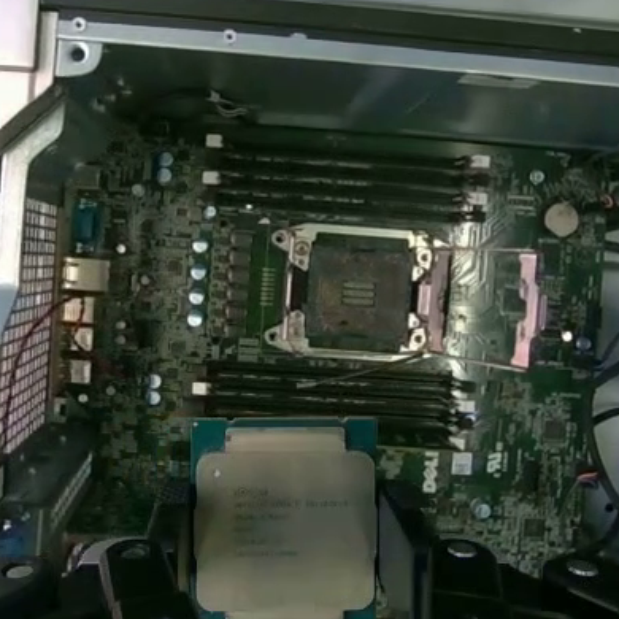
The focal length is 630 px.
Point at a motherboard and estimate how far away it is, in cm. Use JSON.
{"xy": [399, 280], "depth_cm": 35.9}
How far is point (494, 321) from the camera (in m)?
0.365
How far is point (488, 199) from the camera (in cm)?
36.4
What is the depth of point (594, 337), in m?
0.366
